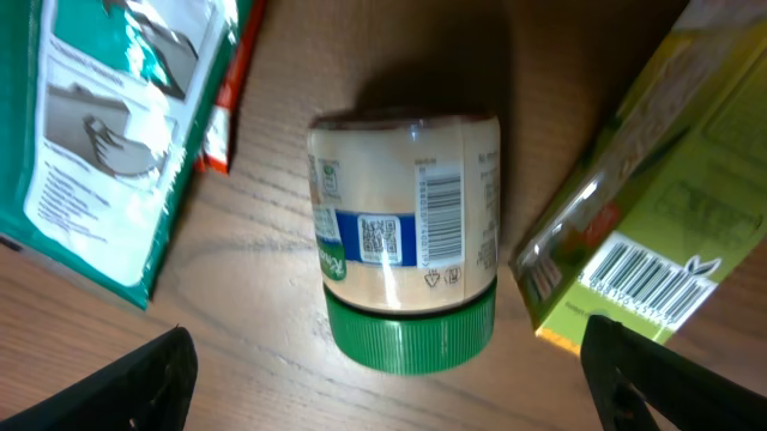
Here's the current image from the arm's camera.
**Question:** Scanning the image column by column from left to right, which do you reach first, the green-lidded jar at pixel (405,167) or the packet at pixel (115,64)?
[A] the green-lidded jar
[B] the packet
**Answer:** B

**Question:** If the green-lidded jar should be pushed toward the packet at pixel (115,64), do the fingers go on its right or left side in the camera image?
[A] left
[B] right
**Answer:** B

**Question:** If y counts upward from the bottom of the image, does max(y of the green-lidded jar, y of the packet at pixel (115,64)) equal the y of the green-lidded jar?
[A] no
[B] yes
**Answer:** A

